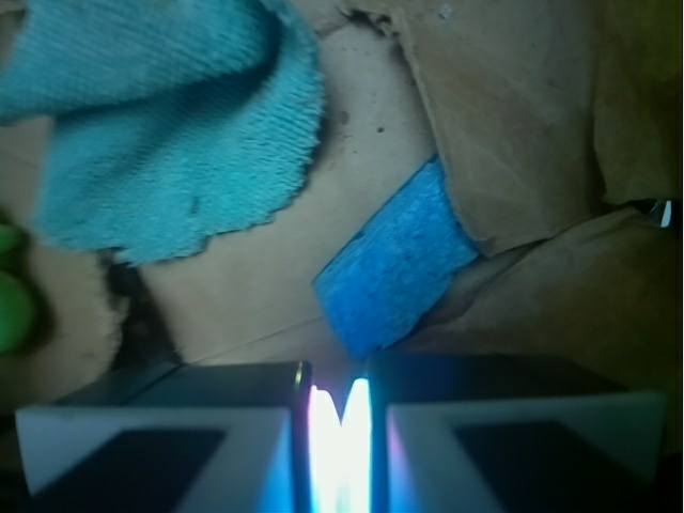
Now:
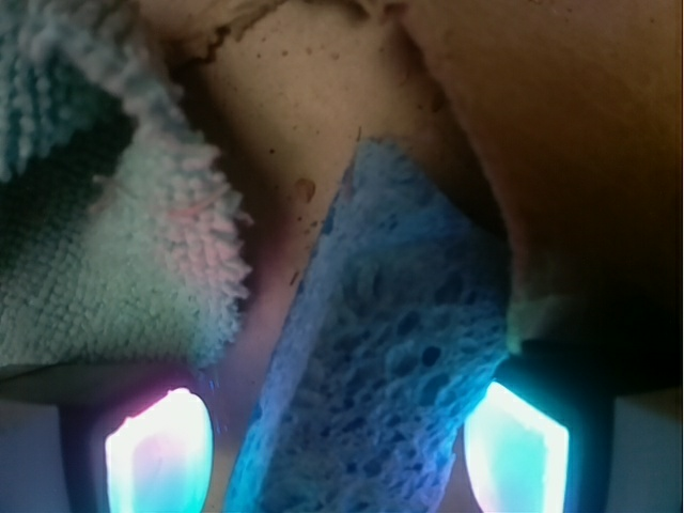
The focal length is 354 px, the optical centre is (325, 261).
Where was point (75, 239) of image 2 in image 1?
[216, 130]
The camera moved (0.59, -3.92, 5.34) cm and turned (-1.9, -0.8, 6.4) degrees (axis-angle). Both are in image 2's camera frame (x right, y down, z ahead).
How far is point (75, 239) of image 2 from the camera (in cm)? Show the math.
Match in image 1: (216, 130)
Lens distortion: too large to triangulate
Depth ≈ 6.1 cm
